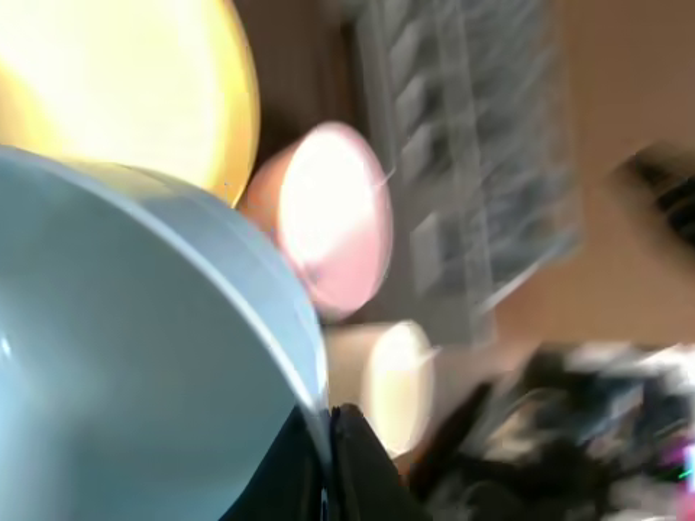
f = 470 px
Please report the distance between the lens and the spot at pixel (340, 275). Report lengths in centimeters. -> About 34.3 cm.
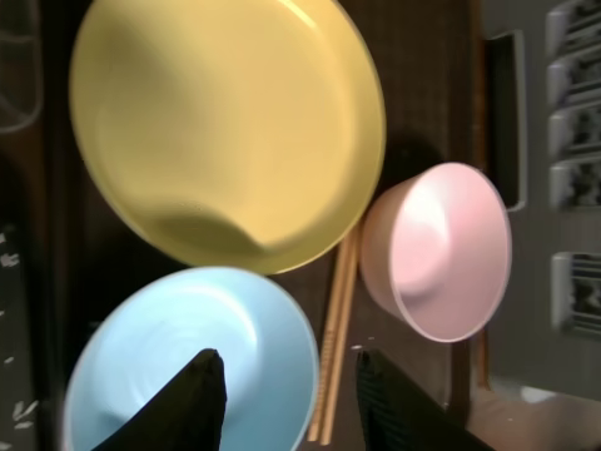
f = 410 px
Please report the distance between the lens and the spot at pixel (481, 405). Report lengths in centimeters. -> About 36.6 cm.
